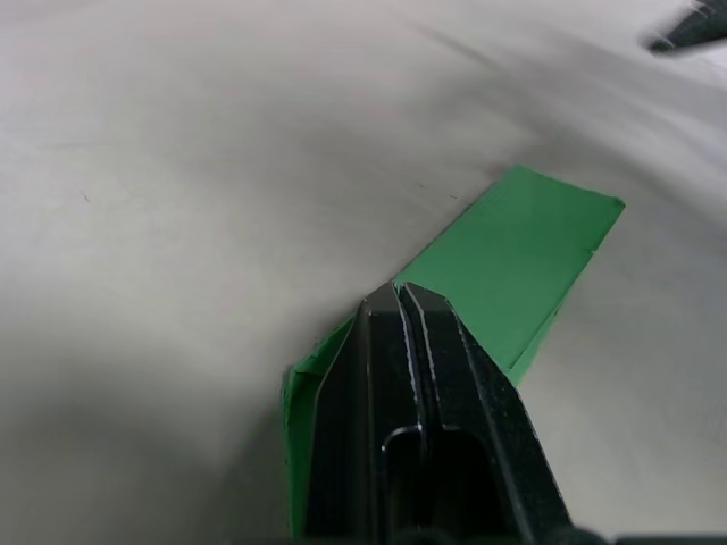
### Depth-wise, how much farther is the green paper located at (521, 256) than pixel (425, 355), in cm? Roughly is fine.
5

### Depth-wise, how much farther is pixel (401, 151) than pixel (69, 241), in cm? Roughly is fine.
5

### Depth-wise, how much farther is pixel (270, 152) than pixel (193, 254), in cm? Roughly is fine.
3

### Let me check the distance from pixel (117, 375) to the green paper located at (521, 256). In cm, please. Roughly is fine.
10

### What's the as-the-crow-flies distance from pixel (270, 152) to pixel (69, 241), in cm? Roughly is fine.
6

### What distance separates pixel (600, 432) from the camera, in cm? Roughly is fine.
10

